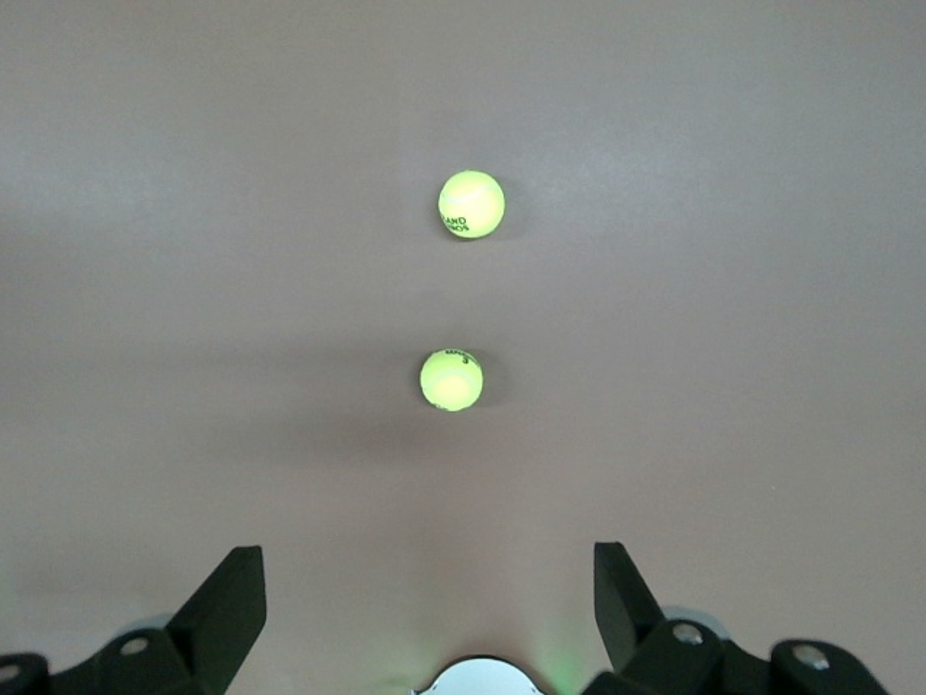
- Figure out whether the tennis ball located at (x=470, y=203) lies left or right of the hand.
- Right.
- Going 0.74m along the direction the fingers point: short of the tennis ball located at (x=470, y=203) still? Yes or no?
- No.
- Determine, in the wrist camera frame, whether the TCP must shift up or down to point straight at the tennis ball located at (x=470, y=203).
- Up.
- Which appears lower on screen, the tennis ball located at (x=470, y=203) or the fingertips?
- The fingertips.
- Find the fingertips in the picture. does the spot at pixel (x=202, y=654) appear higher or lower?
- Lower.
